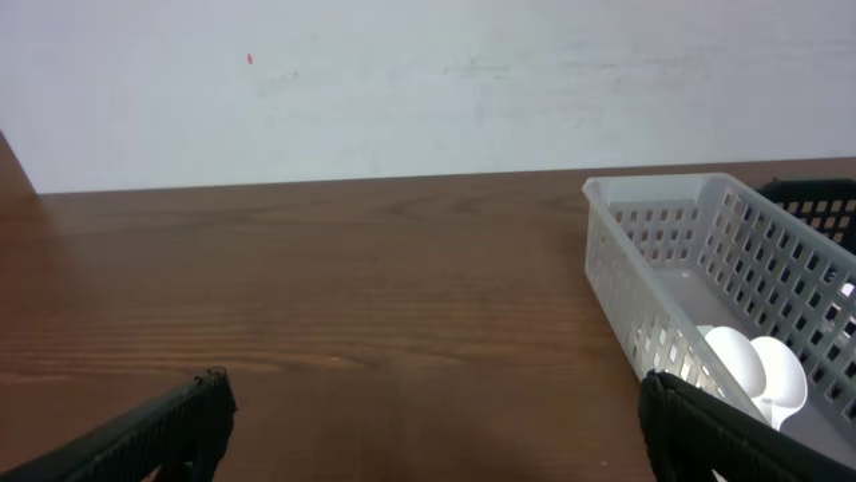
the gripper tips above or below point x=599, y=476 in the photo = Above.
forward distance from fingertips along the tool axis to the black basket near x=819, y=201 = 0.27 m.
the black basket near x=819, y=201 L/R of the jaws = Right.
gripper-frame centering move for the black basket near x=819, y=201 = Right: 0.32 m, then down: 0.05 m.
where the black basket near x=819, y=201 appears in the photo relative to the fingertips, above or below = Above.
